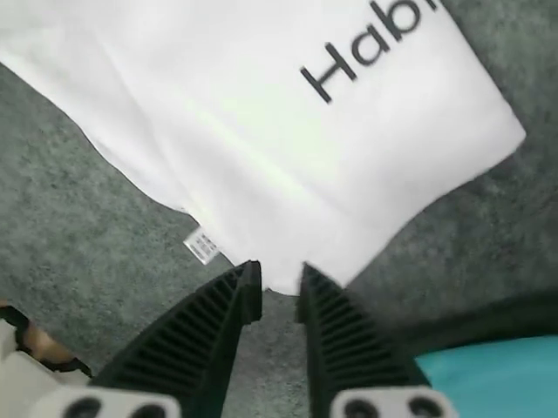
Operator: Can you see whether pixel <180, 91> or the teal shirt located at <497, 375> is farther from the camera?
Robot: teal shirt located at <497, 375>
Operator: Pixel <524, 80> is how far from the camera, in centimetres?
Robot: 17.0
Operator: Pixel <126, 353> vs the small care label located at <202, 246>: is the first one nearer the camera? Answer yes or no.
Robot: Yes
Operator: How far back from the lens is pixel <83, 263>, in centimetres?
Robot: 22.1
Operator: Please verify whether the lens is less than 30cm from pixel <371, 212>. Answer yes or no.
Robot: Yes
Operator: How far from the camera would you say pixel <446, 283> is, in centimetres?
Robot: 21.8
